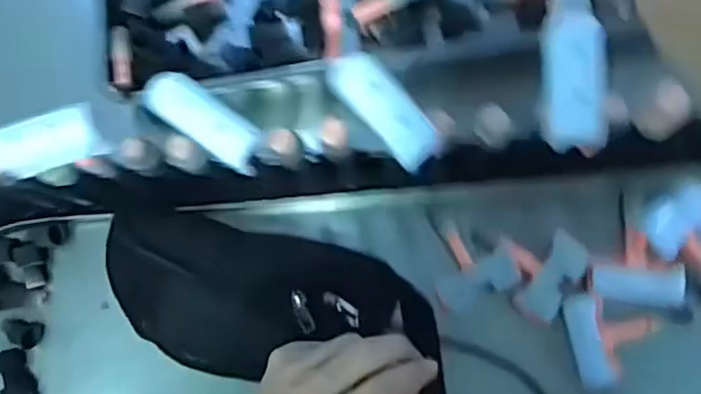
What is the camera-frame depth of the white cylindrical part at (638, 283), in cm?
60.5
